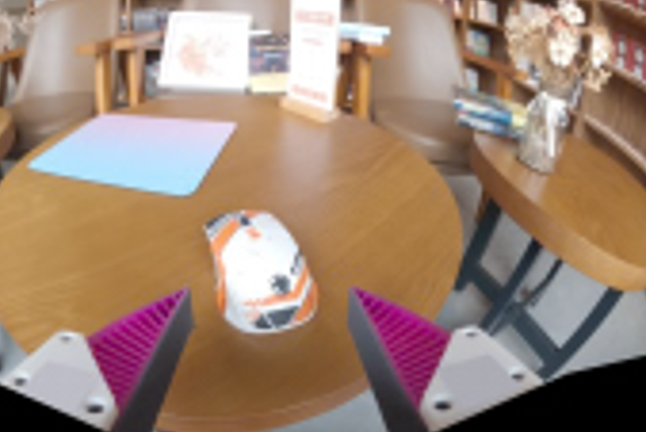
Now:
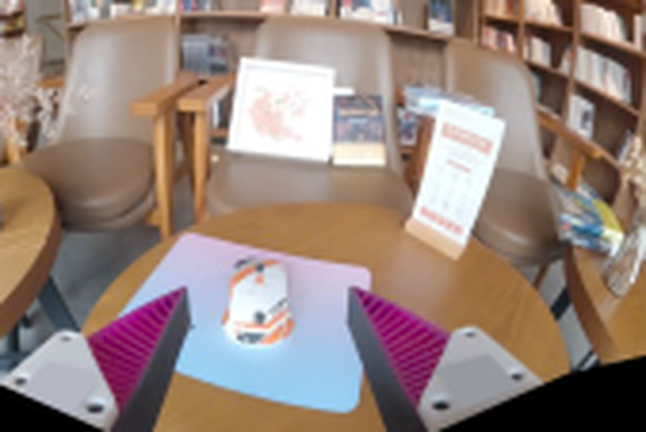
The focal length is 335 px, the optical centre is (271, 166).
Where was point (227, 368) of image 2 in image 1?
[104, 172]
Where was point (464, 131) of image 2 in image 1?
[312, 12]
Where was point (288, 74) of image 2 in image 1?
[211, 21]
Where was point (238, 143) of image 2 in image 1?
[168, 79]
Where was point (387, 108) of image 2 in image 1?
hidden
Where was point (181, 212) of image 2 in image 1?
hidden
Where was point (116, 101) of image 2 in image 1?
[68, 60]
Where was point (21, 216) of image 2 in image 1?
out of view
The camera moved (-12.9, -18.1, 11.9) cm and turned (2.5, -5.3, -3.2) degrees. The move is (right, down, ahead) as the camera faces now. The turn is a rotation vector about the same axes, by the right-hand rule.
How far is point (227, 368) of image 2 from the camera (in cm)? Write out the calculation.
Same point in image 1: (104, 172)
Lens distortion: too large to triangulate
Depth ≈ 27.6 cm
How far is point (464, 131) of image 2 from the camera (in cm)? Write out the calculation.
Same point in image 1: (312, 12)
Lens distortion: too large to triangulate
Depth ≈ 39.3 cm
